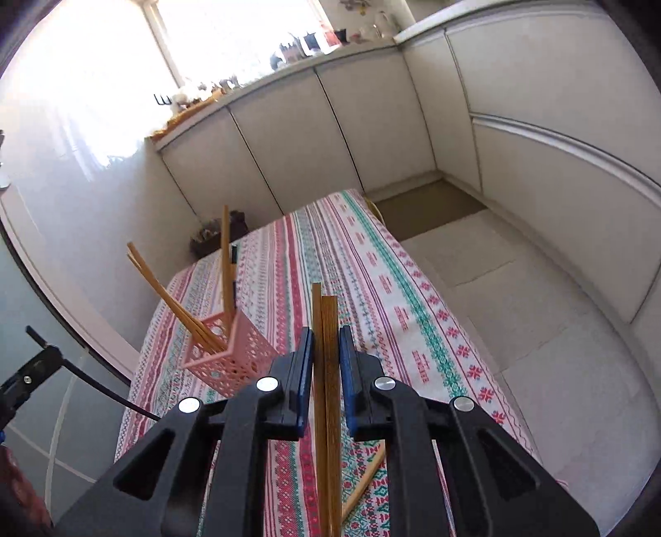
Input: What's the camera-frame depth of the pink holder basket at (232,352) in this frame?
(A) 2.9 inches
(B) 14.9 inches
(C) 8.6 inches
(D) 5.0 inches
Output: (C) 8.6 inches
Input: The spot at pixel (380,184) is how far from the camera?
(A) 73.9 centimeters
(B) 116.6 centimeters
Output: (B) 116.6 centimeters
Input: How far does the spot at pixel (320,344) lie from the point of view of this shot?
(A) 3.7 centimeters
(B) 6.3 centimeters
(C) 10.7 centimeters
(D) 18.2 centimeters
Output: (C) 10.7 centimeters
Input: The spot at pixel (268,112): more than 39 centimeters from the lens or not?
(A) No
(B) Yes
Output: (B) Yes
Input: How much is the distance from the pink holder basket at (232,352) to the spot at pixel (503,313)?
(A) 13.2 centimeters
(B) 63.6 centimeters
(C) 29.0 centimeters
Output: (B) 63.6 centimeters
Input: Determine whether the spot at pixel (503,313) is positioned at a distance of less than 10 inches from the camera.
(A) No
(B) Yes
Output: (A) No
